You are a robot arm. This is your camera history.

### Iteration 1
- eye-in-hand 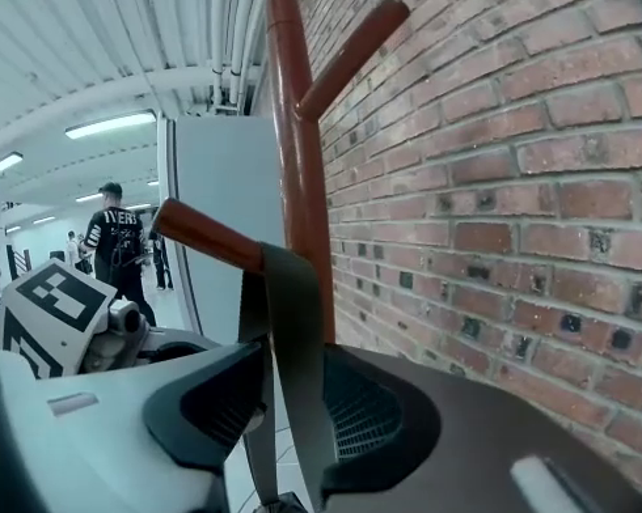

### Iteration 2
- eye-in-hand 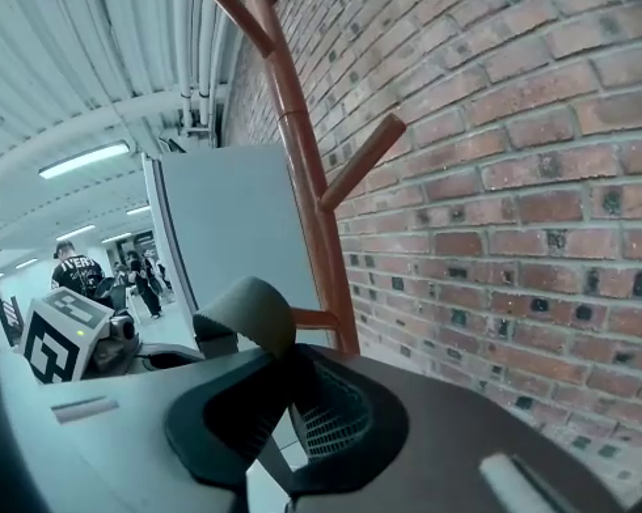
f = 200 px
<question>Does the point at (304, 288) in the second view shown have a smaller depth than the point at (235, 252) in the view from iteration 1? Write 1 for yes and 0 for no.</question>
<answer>0</answer>
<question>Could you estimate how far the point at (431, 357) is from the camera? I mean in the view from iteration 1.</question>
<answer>Approximately 423 millimeters.</answer>
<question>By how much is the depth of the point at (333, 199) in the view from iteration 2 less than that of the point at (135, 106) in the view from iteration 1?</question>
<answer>1343 millimeters.</answer>
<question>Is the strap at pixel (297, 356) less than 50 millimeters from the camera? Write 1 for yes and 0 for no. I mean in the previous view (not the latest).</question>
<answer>0</answer>
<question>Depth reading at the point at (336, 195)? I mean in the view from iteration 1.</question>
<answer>Approximately 716 millimeters.</answer>
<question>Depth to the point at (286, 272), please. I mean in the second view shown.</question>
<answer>Approximately 793 millimeters.</answer>
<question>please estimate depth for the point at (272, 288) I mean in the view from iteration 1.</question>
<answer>Approximately 97 millimeters.</answer>
